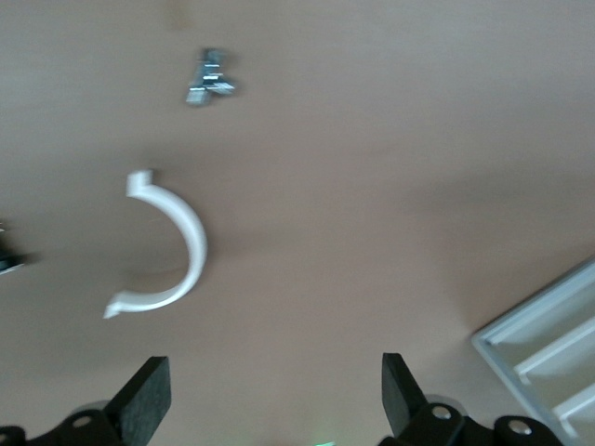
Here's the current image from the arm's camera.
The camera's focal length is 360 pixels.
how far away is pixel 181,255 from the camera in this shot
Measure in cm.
45.6 centimeters
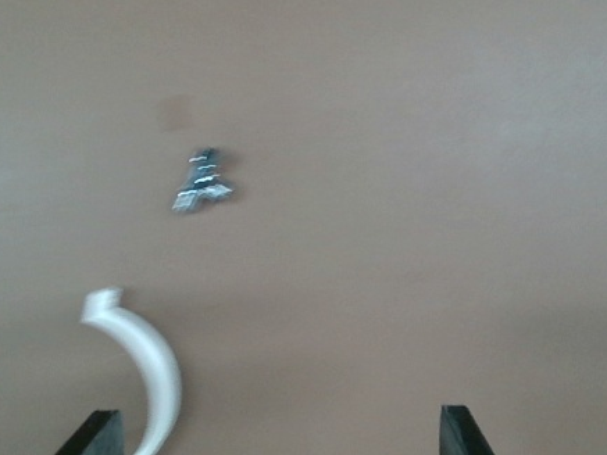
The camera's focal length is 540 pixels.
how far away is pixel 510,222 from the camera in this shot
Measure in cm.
46.7 centimeters
